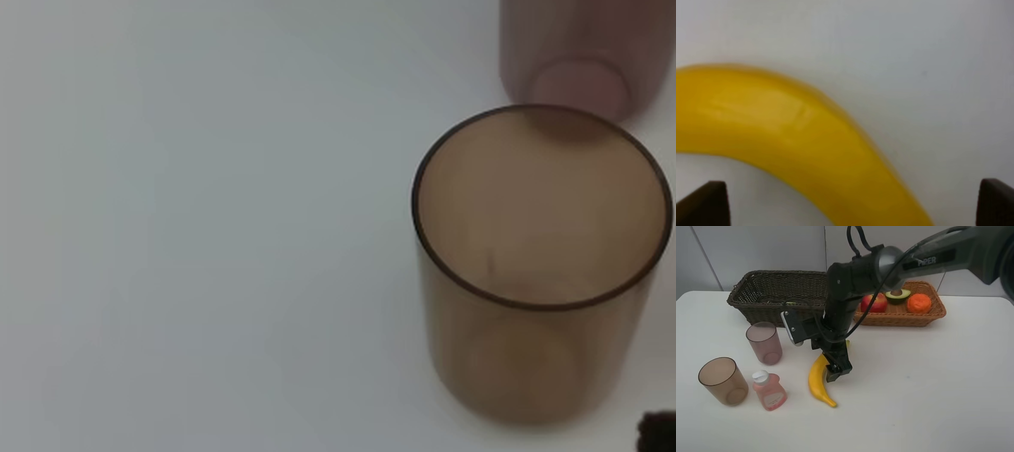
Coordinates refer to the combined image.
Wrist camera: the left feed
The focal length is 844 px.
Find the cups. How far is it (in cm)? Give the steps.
Location: (541, 256)
Opposite edges: (528, 106), (570, 421)
Size in the image = √((570 - 528)² + (421 - 106)²) = 318 px
Actual size ≈ 10.8 cm
Distance from the camera = focal length × actual size / size in the image = 844 × 10.8 / 318 = 28.7 cm
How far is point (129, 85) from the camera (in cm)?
40.1
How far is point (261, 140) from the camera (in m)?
0.374
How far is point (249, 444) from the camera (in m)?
0.302
